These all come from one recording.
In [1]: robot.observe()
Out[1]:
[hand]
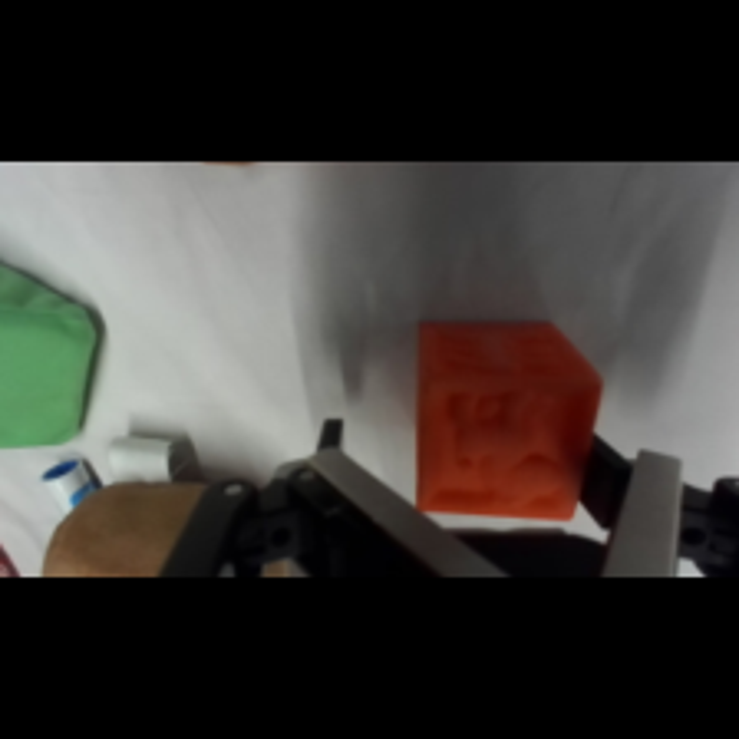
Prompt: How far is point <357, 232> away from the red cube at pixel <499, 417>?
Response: 3.4 inches

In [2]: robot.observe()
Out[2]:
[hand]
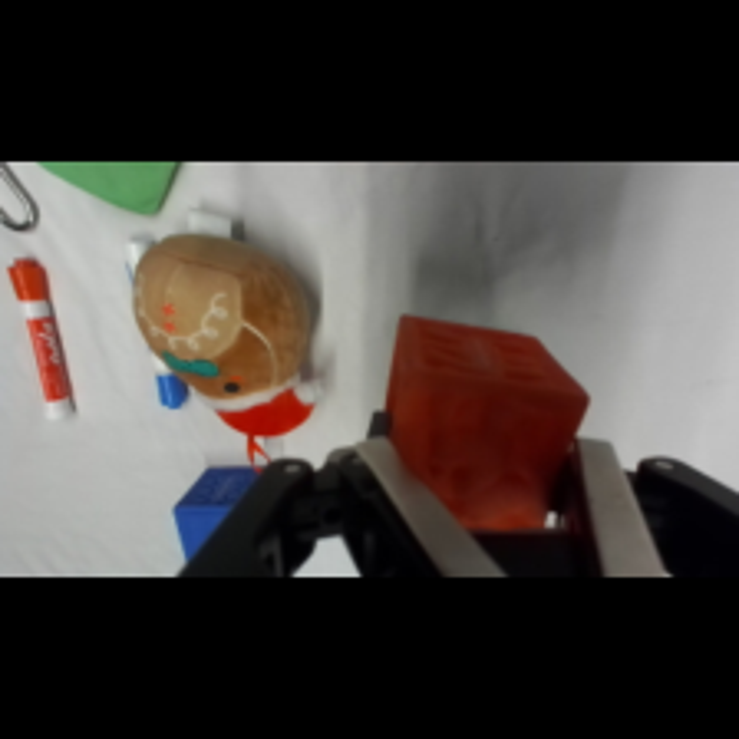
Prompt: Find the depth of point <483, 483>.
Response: 4.8 inches

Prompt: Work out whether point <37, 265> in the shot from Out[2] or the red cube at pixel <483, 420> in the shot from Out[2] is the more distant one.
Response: Point <37, 265> in the shot from Out[2]

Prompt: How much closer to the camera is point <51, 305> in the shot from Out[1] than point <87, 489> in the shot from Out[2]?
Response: 7.4 inches

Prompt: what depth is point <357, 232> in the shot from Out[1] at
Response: 5.9 inches

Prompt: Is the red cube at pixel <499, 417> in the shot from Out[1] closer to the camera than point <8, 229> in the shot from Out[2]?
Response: Yes

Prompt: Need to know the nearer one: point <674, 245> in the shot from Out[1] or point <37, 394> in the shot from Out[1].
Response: Point <674, 245> in the shot from Out[1]

